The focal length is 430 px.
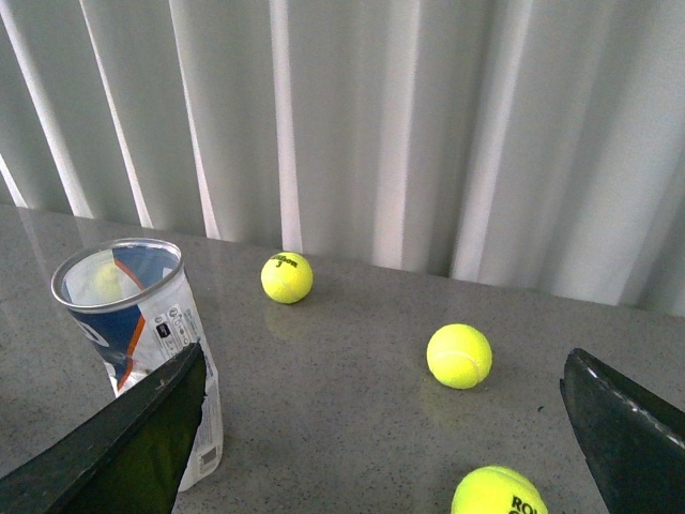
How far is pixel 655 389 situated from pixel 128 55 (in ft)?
2.607

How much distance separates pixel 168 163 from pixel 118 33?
19.4 centimetres

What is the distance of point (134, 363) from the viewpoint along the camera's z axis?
0.880 feet

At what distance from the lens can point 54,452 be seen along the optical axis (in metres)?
0.065

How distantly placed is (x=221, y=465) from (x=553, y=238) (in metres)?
0.517

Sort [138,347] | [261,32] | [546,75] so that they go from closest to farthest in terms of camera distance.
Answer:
[138,347] → [546,75] → [261,32]

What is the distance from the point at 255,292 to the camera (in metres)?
0.609

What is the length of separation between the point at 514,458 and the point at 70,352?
49.5cm

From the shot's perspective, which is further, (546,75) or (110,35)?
(110,35)

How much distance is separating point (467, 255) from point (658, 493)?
0.576 m

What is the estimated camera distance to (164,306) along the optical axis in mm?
257

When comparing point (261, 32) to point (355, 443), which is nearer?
point (355, 443)

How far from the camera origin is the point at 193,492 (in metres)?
0.356

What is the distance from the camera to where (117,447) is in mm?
68

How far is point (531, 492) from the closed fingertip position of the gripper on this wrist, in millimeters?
271

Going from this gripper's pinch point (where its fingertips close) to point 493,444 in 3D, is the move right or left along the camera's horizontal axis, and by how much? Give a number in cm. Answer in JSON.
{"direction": "right", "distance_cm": 13.5}

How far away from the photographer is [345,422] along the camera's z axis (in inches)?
16.53

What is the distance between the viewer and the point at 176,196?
737mm

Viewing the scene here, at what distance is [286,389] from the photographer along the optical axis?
0.457m

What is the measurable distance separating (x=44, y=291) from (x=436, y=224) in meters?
0.575

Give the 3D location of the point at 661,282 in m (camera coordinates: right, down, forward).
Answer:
(0.446, 0.028, 0.590)

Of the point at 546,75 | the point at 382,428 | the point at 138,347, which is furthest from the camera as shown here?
the point at 546,75

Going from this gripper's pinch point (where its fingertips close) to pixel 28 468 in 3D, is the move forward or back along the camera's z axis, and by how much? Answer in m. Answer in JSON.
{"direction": "back", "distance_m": 0.038}

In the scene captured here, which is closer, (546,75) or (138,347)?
(138,347)

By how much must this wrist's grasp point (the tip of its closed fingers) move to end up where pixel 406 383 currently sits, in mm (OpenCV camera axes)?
(61, 110, 364)

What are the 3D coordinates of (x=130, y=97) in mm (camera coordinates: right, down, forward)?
(-317, -245, 630)

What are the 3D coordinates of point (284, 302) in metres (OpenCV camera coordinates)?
(-0.079, 0.054, 0.576)
